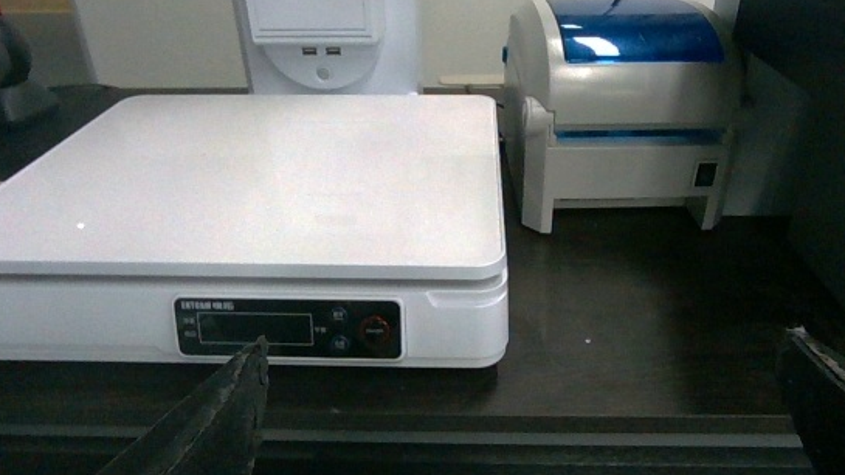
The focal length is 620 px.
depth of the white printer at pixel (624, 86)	479 mm
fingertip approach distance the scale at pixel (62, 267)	213 mm
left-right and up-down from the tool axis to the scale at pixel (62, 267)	240 mm left / 132 mm down
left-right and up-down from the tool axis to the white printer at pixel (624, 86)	112 mm right / 81 mm down
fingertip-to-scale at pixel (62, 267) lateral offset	240 mm left
